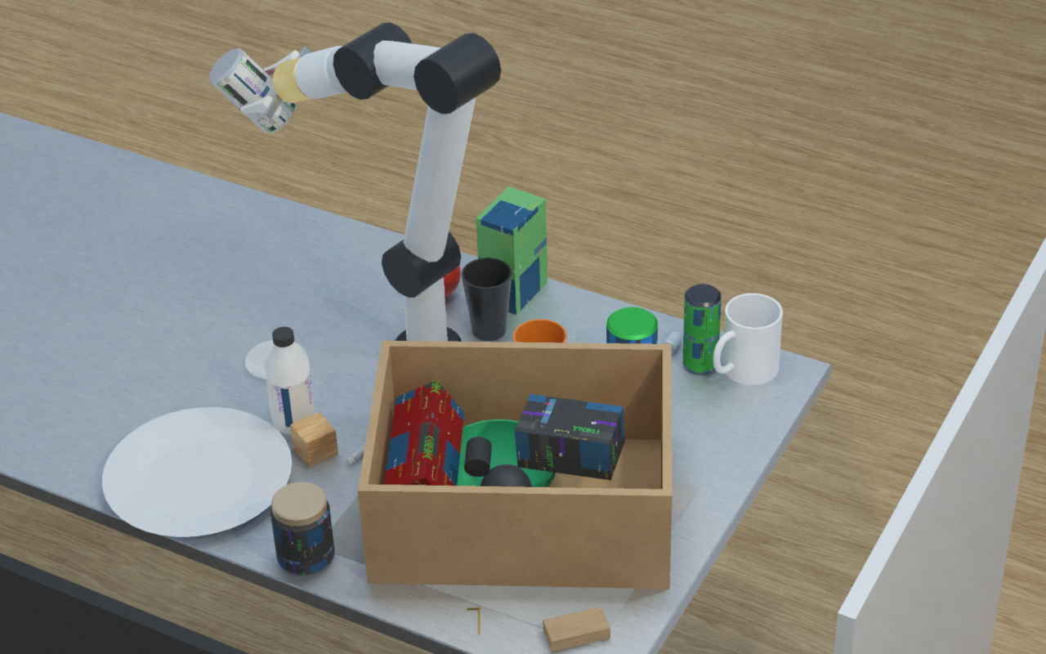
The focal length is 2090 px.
Input: Does the block seen at (576, 629) or the cup seen at (487, 297) sit farther from the camera?
Output: cup
Input: What's the distance to the jar seen at (301, 528) from the camera position, in metres?
Output: 2.73
Input: What's the as-the-crow-flies distance from the block seen at (576, 629) to the cup seen at (487, 297), in metres?
Output: 0.61
Input: depth of the cylinder seen at (478, 456)
Use metres.
Output: 2.75
Input: How far is point (310, 218) from me, looking through this camera, in metres?
Output: 3.41
